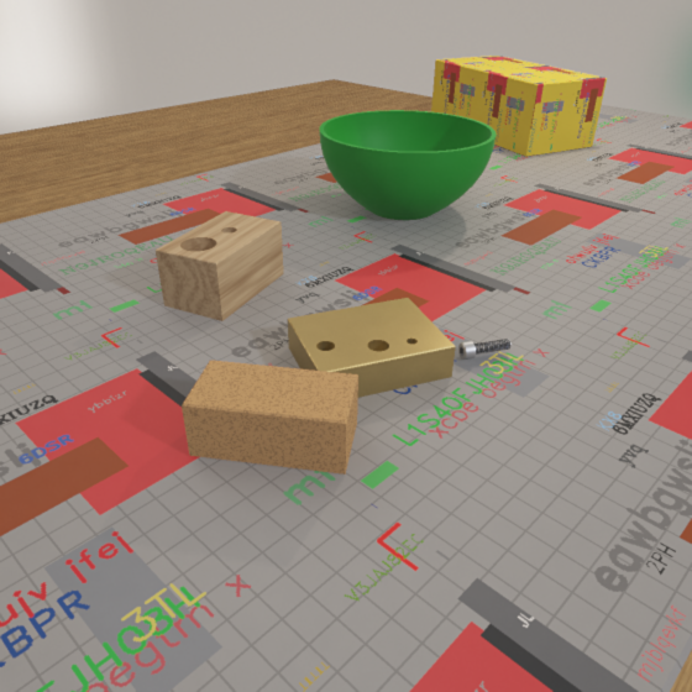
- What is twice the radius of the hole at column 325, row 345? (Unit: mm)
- 9 mm
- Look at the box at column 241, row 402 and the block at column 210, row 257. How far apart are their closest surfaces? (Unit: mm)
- 81 mm
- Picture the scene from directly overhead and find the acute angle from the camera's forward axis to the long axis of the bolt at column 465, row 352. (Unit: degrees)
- 73°
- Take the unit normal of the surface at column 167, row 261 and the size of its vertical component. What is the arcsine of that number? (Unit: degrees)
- 0°
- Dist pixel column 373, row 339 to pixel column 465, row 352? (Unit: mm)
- 50 mm
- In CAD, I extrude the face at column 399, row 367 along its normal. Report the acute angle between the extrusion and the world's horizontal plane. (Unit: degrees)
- 0°
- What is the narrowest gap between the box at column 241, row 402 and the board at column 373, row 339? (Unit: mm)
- 10 mm
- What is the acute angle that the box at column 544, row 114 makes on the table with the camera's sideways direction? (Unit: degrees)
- 63°
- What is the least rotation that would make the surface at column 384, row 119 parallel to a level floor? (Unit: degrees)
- 85°
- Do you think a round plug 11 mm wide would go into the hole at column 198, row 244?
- yes
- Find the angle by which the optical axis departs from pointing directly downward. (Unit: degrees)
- 58°
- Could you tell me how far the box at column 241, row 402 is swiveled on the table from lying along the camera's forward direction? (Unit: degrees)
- 81°
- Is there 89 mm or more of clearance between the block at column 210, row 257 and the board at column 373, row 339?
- no
